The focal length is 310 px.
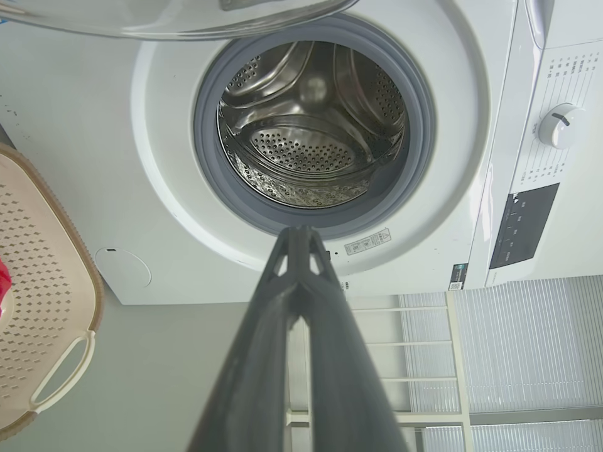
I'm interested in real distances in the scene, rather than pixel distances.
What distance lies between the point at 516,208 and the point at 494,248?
8.0cm

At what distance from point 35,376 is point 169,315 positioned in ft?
1.708

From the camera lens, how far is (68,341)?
43.3 centimetres

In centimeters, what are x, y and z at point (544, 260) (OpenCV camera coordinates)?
(45.9, 6.5, 57.4)

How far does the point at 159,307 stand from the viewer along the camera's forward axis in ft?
2.824

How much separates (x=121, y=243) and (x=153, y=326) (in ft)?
1.178

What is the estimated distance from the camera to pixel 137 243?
1.847ft

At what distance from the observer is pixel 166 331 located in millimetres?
884

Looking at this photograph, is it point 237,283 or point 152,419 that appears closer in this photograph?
point 237,283

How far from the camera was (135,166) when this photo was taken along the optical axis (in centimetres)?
46.7

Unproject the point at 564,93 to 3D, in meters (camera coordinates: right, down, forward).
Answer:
(0.339, -0.172, 0.380)

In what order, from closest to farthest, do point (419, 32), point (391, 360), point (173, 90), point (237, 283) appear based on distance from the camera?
point (419, 32) → point (173, 90) → point (237, 283) → point (391, 360)

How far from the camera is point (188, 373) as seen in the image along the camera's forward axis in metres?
0.975

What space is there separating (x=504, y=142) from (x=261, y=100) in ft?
1.873

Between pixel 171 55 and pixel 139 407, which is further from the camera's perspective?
pixel 139 407

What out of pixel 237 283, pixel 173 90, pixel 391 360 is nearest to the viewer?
pixel 173 90

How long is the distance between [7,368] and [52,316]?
0.080 m

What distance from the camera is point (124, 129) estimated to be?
43.3 cm

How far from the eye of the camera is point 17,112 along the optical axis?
1.410 ft

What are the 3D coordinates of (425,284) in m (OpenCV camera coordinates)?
(0.227, 0.107, 0.571)

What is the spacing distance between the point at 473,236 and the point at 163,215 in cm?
51.7

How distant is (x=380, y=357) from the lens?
1.946m

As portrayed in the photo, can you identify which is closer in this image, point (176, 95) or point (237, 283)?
point (176, 95)
